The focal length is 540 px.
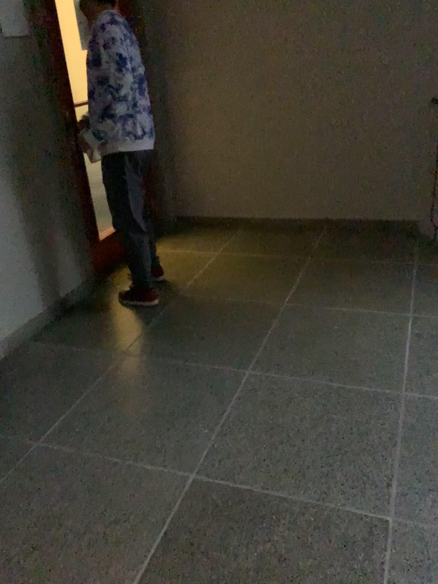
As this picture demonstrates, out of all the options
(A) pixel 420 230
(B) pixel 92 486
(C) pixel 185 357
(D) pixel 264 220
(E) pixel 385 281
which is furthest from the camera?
(D) pixel 264 220

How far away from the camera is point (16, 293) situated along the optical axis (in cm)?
289

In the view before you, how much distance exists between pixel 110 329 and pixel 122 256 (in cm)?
94

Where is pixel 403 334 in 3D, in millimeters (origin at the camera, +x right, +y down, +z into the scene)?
(919, 211, 2707)

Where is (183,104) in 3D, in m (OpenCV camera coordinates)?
(-0.28, -1.48, 4.28)

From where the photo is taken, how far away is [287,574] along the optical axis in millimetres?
1532

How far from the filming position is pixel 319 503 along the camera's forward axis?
1754 mm

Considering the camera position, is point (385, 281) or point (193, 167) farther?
point (193, 167)

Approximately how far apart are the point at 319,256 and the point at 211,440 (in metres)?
2.01

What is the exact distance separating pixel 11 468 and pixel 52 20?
2.51 m

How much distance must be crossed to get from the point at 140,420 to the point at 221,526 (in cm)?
66

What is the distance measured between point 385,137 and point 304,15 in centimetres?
100

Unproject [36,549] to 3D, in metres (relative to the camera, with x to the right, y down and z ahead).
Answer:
(-0.57, 0.80, 1.67)

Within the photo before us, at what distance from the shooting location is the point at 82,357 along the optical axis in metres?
2.74

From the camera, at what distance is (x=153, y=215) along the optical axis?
4021 mm

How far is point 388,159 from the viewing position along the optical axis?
3942mm

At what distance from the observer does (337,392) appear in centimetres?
231

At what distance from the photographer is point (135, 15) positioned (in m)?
3.92

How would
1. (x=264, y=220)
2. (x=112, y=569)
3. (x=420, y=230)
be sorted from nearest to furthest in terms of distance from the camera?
(x=112, y=569) → (x=420, y=230) → (x=264, y=220)

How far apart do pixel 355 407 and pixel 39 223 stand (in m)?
1.97

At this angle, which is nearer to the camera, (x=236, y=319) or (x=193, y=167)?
(x=236, y=319)

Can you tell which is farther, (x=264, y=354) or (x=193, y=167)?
(x=193, y=167)

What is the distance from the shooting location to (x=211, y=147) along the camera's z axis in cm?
435
